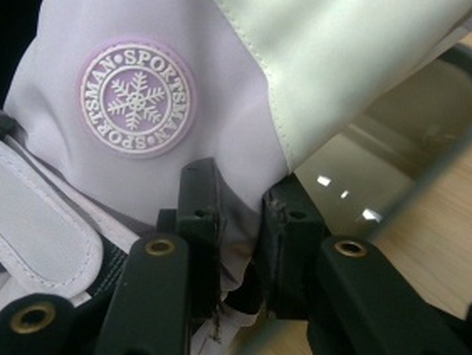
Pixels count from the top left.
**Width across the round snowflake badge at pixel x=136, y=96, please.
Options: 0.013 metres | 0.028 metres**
0.028 metres

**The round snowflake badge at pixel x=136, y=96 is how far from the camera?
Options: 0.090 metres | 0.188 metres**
0.090 metres

